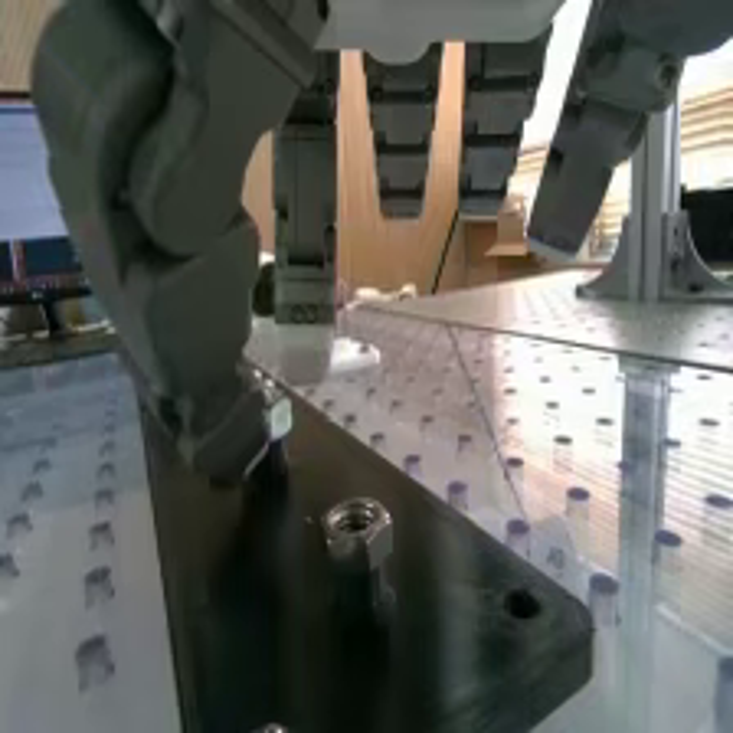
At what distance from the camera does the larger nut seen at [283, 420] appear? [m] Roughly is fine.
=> 0.14 m
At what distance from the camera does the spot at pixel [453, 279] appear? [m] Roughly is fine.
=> 3.46 m
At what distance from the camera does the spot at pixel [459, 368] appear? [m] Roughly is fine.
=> 0.26 m
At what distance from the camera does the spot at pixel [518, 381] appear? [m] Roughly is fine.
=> 0.23 m
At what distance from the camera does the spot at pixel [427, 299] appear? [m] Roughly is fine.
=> 0.57 m
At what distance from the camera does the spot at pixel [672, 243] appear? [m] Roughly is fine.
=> 0.41 m
